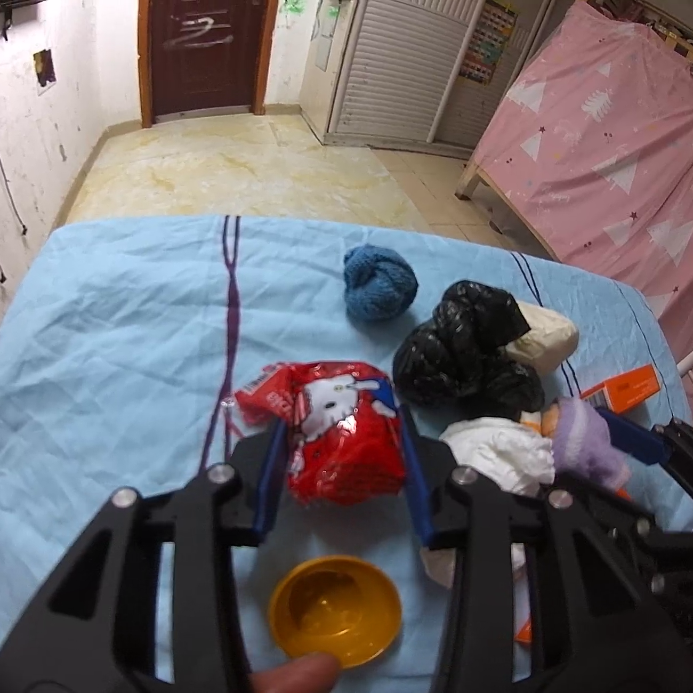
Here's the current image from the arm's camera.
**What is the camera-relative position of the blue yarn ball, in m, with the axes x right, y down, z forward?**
0.017, -0.024, 0.145

